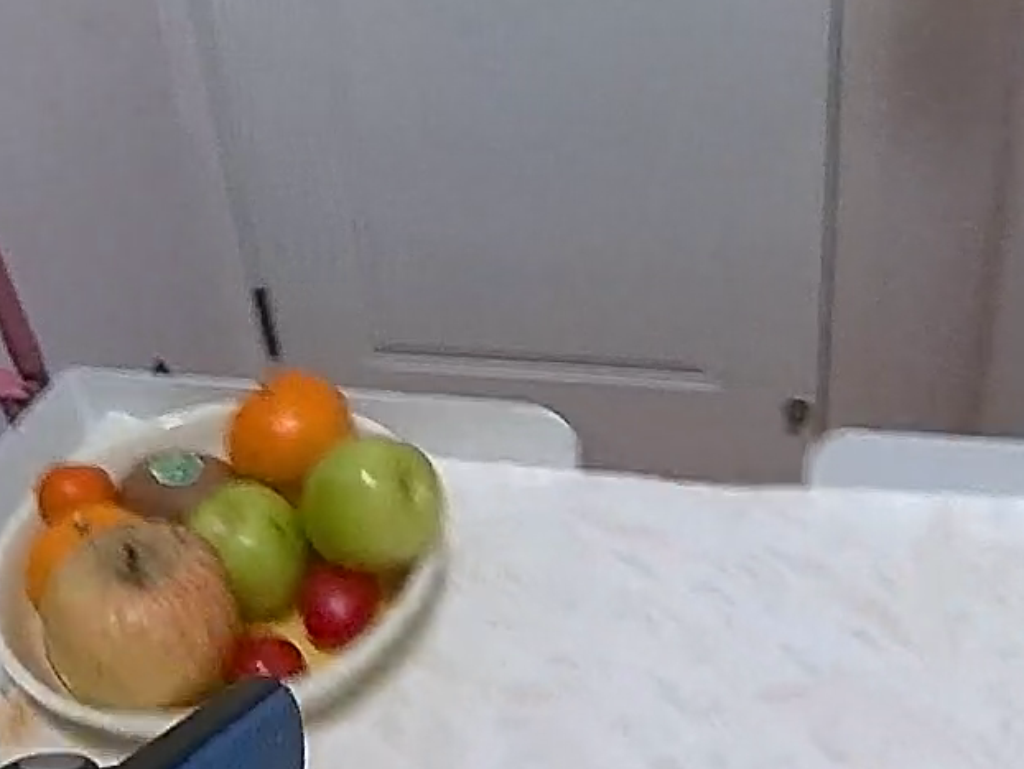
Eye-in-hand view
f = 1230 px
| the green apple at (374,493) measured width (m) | 0.055 |
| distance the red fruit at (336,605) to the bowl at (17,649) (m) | 0.133 |
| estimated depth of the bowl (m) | 0.430 |
